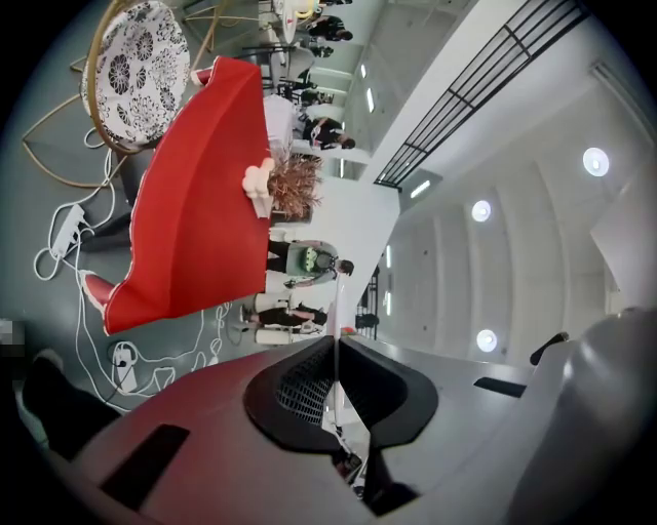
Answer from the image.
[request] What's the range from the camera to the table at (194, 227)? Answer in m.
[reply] 0.23 m
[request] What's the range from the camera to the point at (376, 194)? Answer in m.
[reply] 4.18 m
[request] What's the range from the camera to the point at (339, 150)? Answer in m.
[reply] 3.14 m
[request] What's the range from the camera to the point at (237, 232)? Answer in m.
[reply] 0.44 m
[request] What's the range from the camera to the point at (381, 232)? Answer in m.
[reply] 4.06 m
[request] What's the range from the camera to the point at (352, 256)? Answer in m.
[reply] 3.75 m
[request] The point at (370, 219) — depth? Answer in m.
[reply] 3.99 m
